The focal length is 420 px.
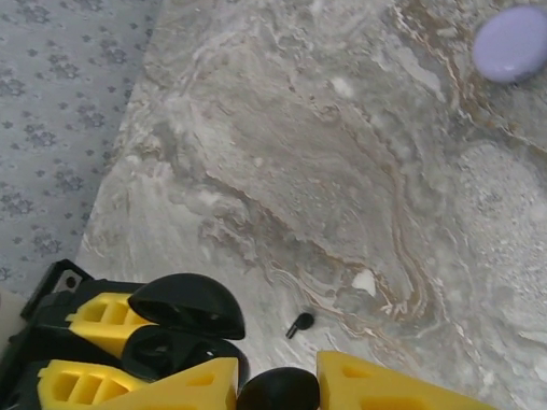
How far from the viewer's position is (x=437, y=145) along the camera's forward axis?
31.1 centimetres

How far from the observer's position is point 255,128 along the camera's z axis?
45.8 centimetres

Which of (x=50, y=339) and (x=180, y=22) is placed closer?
(x=50, y=339)

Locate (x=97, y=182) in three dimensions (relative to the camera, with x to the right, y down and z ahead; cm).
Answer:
(-30.8, -3.9, 73.4)

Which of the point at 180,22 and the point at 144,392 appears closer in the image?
the point at 144,392

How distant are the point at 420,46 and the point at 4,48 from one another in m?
0.577

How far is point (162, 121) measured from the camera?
1.990ft

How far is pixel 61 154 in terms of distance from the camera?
2.245ft

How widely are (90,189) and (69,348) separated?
1.949 ft

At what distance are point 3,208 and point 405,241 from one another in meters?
0.613

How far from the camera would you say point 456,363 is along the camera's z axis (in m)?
0.266

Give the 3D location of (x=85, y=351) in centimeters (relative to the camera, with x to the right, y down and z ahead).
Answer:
(-8.2, 6.4, 18.2)

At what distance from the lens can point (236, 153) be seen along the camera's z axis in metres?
0.471

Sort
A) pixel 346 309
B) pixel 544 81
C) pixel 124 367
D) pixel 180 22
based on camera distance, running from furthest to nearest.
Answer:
pixel 180 22 > pixel 346 309 > pixel 544 81 > pixel 124 367

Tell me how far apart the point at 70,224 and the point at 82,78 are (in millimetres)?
245

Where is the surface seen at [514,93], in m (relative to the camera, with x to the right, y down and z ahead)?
(0.162, -0.075, 0.282)

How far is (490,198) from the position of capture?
0.906 ft

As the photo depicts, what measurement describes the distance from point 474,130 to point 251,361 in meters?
0.268

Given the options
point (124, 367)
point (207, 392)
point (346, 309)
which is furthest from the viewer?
point (346, 309)

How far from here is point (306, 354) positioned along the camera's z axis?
1.129ft

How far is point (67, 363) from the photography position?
171mm

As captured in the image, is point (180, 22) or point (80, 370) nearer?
point (80, 370)

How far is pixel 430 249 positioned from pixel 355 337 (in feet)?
0.286
